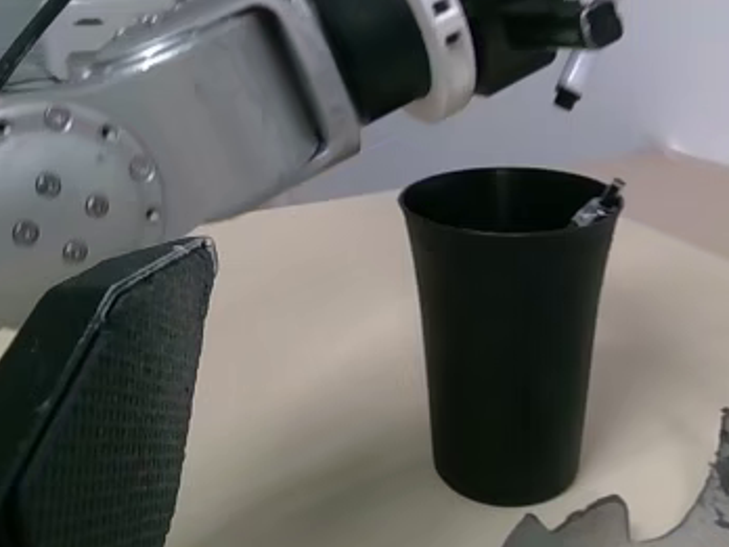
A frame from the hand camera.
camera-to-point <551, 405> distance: 302 millimeters
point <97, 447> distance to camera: 71 millimeters
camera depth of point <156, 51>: 202 millimeters
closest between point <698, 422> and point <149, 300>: Point <149, 300>
